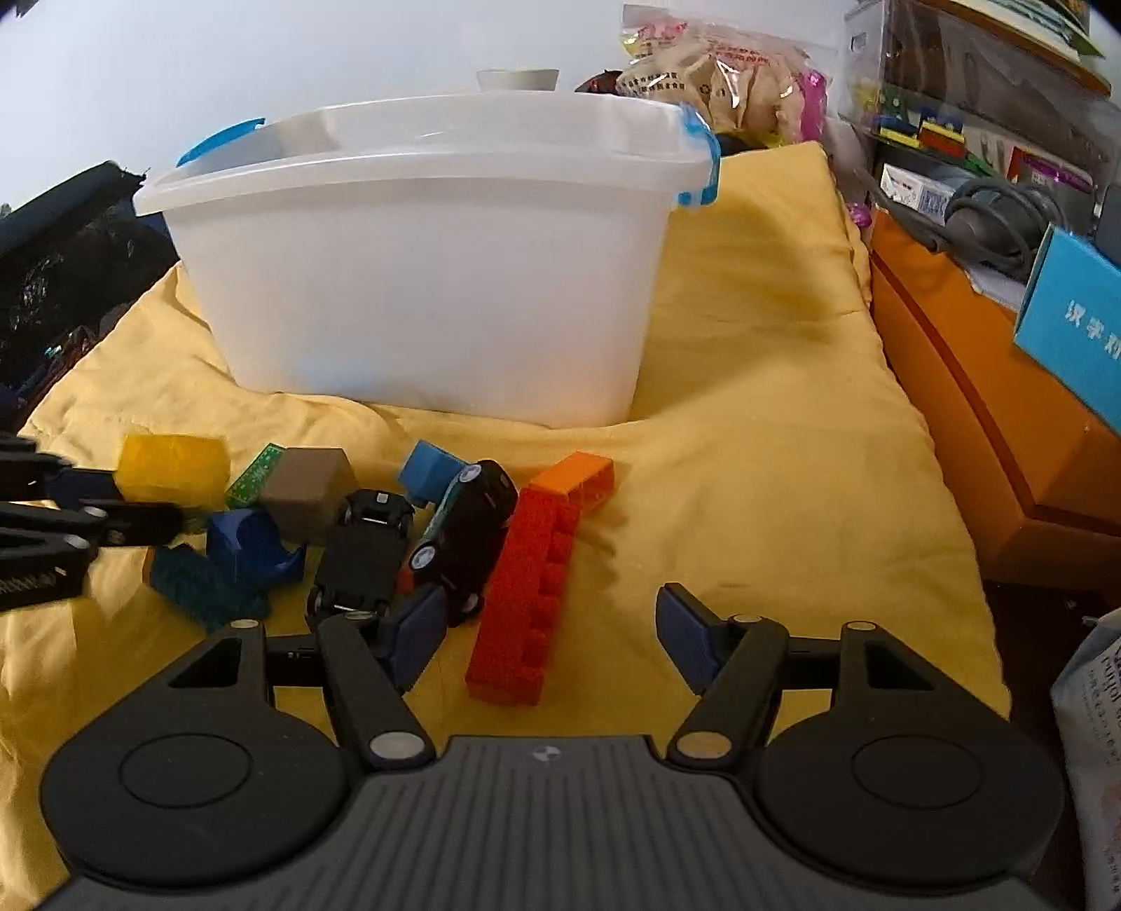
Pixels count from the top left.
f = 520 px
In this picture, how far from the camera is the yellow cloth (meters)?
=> 0.231 m.
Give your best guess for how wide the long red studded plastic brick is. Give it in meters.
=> 0.024 m.
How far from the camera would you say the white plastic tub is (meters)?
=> 0.201 m.
